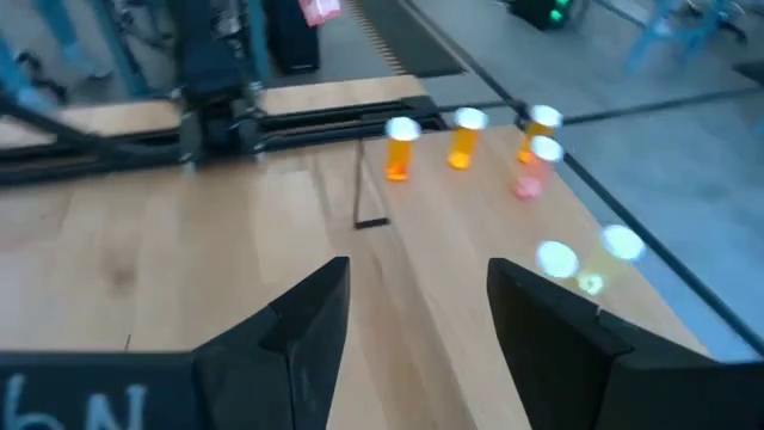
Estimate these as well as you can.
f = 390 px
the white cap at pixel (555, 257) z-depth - 26.5 cm
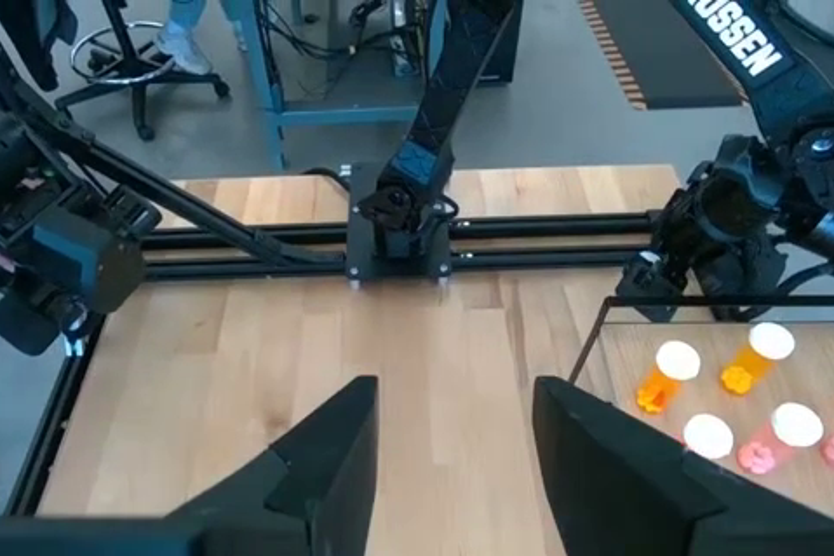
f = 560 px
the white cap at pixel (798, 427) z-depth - 34.0 cm
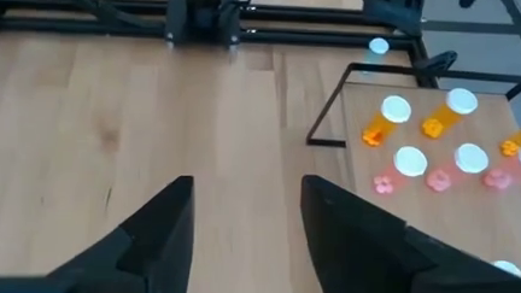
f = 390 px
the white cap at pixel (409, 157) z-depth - 34.3 cm
